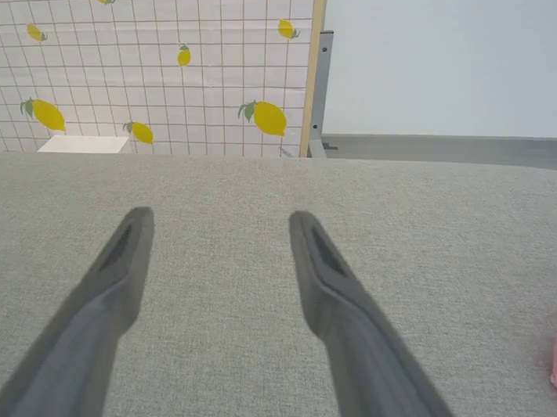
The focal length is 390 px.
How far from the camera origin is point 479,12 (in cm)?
92.9

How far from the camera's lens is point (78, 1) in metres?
0.721

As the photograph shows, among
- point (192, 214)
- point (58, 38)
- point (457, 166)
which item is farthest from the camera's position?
point (58, 38)

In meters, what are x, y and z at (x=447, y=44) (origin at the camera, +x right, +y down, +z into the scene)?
(0.395, -0.390, 0.971)

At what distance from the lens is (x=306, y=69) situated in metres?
0.822

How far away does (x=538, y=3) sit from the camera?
923 mm

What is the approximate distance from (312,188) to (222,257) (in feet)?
0.450

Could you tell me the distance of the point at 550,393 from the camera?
260 mm

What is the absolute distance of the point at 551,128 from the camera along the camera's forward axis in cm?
110.8

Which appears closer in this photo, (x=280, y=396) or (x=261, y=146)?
(x=280, y=396)

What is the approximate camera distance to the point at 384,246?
1.147ft

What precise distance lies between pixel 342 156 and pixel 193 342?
92.5 cm

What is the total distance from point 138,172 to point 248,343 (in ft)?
0.788

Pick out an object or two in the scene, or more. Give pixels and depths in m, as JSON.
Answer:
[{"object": "plain white wall", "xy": [512, 21], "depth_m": 0.944}]

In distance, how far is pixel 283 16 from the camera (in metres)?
0.758

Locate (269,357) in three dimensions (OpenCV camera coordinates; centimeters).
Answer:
(-0.7, 9.5, 25.4)

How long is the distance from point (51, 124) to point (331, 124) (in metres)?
0.743

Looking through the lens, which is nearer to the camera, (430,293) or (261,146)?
(430,293)
